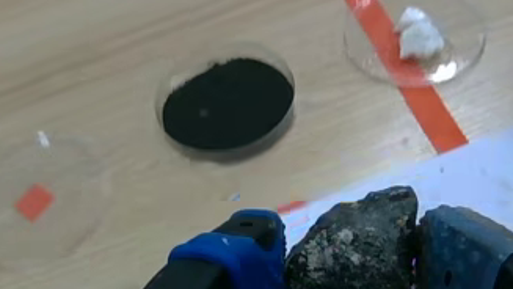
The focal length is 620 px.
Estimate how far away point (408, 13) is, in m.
0.40
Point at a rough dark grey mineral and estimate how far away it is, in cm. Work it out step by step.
Position in the image: (347, 277)
Edges: (286, 262), (413, 262)
Size in pixels = 413 − 286 = 127 px
Physical size ≈ 2.7 cm
Depth = focal length × physical size ÷ size in pixels = 620 × 2.7 ÷ 127 = 13.2 cm
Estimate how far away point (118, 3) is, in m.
0.45
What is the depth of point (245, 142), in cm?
37.1
